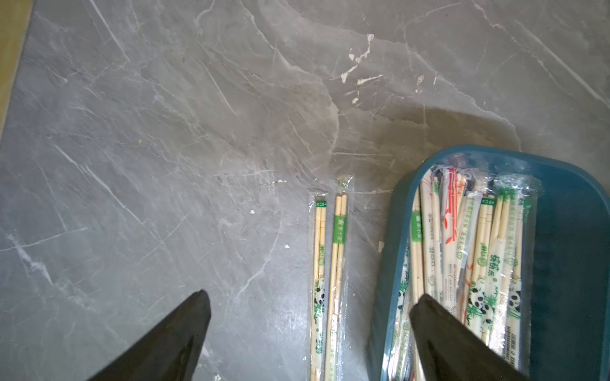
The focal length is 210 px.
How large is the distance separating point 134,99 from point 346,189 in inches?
9.53

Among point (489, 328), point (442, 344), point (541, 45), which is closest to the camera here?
point (442, 344)

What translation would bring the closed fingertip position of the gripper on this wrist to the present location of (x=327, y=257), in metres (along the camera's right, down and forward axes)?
(0.022, 0.020, 0.126)

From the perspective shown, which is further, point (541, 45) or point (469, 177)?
point (541, 45)

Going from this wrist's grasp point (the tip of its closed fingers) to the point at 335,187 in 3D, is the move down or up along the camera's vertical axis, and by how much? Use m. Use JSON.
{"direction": "up", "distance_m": 0.048}

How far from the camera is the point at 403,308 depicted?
0.21 meters

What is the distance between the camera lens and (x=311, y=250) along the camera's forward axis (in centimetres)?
22.2

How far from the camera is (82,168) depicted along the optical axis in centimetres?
22.2

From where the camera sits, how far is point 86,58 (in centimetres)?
22.7

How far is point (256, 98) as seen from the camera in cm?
22.8

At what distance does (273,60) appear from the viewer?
23.0 centimetres

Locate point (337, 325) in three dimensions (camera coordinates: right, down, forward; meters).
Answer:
(0.032, 0.135, 0.220)

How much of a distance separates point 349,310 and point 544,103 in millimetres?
299

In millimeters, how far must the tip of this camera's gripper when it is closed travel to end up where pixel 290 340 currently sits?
158

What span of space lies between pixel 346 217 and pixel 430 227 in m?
0.08

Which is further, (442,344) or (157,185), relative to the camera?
(157,185)

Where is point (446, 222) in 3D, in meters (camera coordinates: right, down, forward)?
(0.140, 0.034, 0.212)

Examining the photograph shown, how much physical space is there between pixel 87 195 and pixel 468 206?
38.8cm

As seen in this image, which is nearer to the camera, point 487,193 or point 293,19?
point 487,193

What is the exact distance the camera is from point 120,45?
22.8 centimetres

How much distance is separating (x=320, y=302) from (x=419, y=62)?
0.866ft

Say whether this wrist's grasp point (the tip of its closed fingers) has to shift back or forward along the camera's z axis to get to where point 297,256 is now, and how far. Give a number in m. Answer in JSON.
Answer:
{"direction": "forward", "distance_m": 0.127}

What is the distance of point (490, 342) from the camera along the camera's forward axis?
19.6 centimetres

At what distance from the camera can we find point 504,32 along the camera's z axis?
9.34 inches

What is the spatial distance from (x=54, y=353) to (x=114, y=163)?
0.19 meters

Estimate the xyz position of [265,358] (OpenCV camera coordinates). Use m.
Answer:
(-0.042, 0.165, 0.217)

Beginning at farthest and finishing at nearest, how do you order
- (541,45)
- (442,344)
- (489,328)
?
(541,45) → (489,328) → (442,344)
